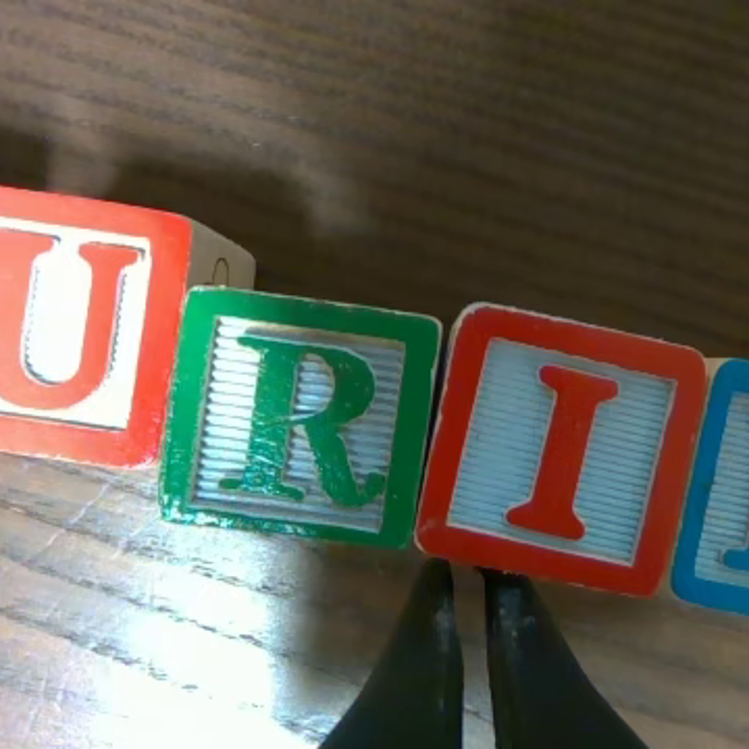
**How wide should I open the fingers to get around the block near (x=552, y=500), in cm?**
2.9 centimeters

